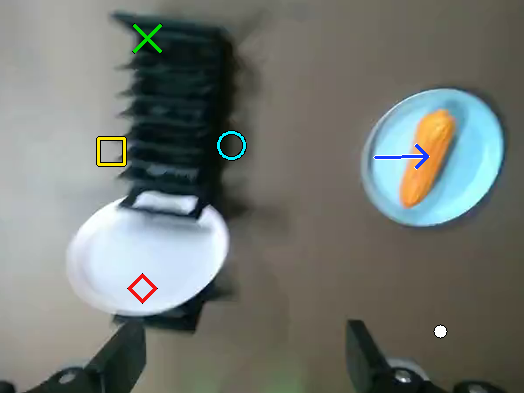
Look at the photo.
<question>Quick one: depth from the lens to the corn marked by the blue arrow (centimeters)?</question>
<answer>I'd say 44.1 centimeters.</answer>
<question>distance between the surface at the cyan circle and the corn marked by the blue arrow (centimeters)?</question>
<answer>Close to 26.3 centimeters.</answer>
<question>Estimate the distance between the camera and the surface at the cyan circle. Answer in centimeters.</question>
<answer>The camera is 48.0 centimeters from the surface at the cyan circle.</answer>
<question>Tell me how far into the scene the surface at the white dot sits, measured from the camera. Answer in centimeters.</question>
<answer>Roughly 55.9 centimeters.</answer>
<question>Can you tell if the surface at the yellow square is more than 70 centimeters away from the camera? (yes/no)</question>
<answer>no</answer>
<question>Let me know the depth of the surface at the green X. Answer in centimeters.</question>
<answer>About 42.1 centimeters.</answer>
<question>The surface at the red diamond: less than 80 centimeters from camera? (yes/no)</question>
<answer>yes</answer>
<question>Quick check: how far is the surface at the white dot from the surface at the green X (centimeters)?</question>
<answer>Around 62.5 centimeters.</answer>
